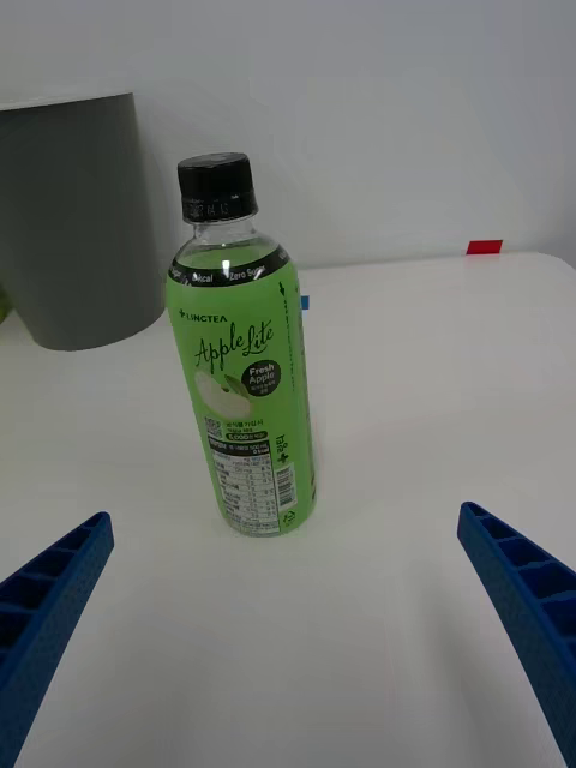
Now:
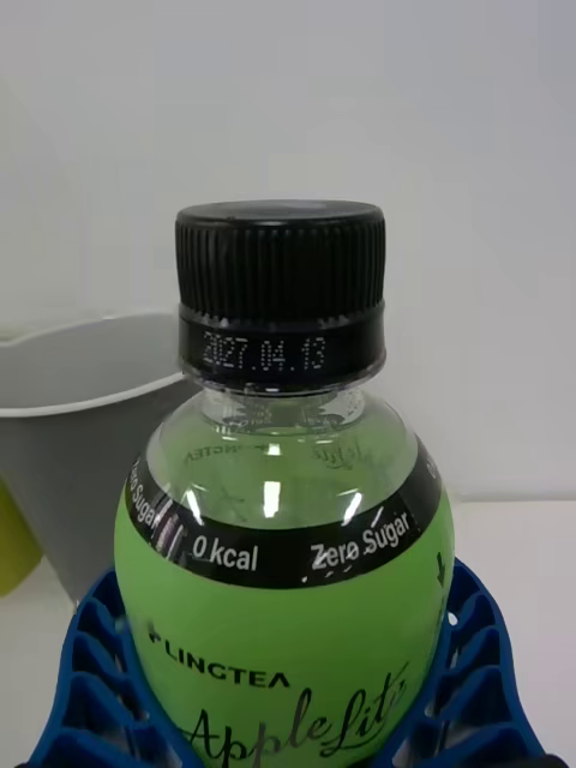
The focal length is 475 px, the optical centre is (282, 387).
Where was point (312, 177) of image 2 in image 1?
out of view
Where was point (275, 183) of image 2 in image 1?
out of view
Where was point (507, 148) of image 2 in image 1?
out of view
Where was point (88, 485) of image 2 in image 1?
[28, 189]
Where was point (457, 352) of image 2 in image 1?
[330, 123]
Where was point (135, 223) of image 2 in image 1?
out of view
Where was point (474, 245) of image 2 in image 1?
[335, 17]
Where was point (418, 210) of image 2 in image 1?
out of view
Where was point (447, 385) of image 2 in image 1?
[325, 156]
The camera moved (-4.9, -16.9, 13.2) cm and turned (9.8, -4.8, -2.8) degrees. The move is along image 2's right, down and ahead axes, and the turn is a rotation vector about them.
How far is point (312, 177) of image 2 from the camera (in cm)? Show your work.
Same point in image 1: out of view, so can't triangulate
Estimated depth ≈ 38.6 cm
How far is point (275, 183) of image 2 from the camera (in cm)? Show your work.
Same point in image 1: out of view, so can't triangulate
Estimated depth ≈ 39.0 cm
